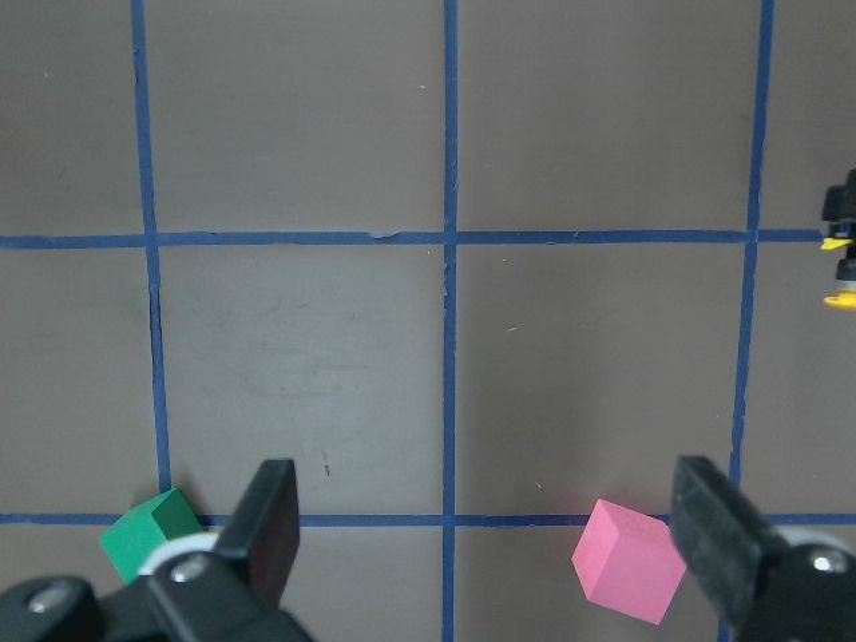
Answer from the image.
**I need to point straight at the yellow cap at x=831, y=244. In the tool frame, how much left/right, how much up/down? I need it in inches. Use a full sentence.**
The sideways and vertical offset from the gripper's axis to the yellow cap at x=831, y=244 is 8.1 in to the right and 1.6 in up.

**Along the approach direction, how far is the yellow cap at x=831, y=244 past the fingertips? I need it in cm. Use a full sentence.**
Along the tool axis, the yellow cap at x=831, y=244 sits beyond the tool tip by 21.2 cm.

